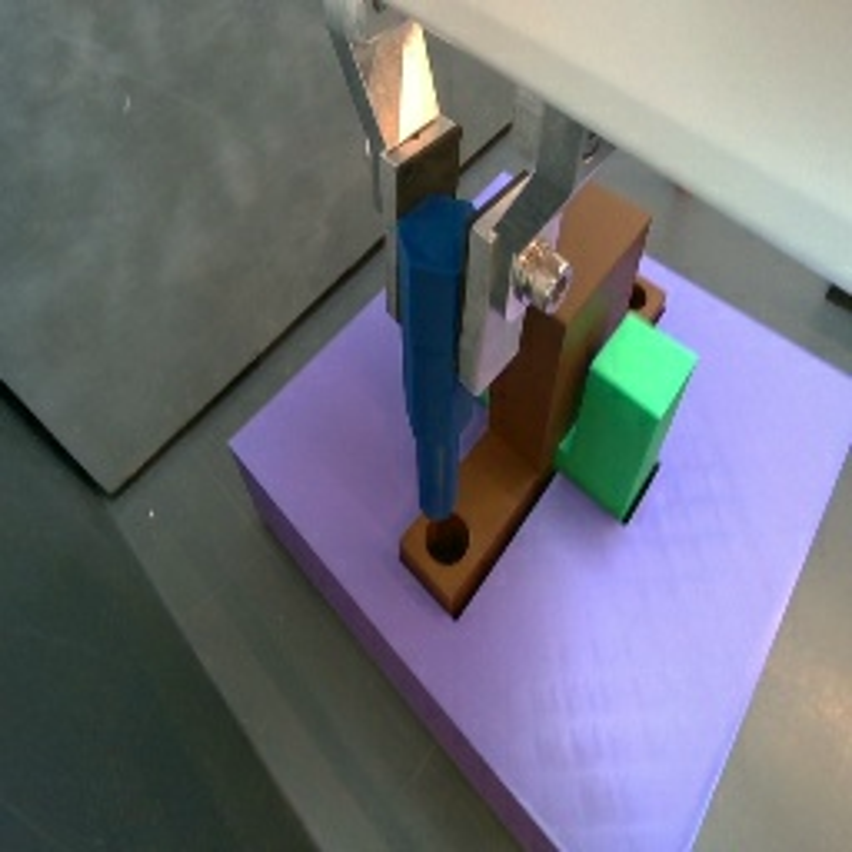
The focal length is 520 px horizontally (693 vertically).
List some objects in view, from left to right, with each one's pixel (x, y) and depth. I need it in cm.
- brown block: [537, 397]; 20.6 cm
- purple board: [597, 687]; 19.9 cm
- green block: [637, 384]; 19.6 cm

